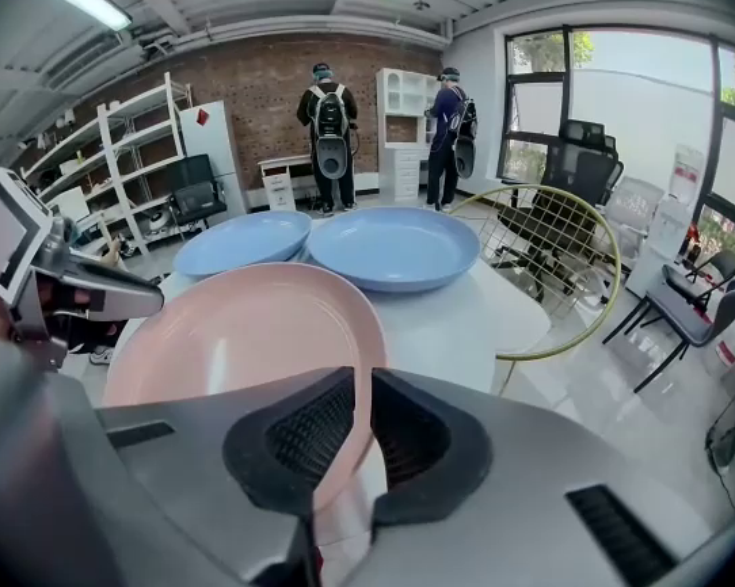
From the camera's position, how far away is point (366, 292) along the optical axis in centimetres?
24.0

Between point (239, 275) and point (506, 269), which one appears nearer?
point (239, 275)

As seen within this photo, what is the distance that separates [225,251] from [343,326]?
0.299 meters

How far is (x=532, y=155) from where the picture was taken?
76.49 inches

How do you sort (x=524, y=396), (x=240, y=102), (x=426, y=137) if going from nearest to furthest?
1. (x=524, y=396)
2. (x=240, y=102)
3. (x=426, y=137)

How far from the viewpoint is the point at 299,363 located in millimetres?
185

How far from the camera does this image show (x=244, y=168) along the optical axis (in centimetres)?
226.6

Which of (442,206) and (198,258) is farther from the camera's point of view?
(442,206)

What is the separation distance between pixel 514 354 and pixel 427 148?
3.126 metres

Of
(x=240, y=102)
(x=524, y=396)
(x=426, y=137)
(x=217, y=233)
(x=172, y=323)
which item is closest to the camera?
(x=172, y=323)

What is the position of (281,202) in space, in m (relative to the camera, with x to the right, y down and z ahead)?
(-1.080, -1.121, 2.287)

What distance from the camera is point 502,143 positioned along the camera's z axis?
218.7 centimetres

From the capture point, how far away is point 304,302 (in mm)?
221

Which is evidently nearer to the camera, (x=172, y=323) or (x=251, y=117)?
(x=172, y=323)

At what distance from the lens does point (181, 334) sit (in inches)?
7.08

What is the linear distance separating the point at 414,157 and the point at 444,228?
107.77 inches

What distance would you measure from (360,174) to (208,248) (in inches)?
123.33

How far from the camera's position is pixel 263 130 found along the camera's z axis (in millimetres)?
2048

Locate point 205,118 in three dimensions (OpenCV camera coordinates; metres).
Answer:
(-1.721, -1.797, 1.337)

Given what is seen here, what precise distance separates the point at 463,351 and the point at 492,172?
3.434m

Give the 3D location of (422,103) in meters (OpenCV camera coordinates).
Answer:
(0.851, -2.762, 2.242)

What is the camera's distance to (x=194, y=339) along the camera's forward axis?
0.608ft

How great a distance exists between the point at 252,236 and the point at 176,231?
2836 millimetres
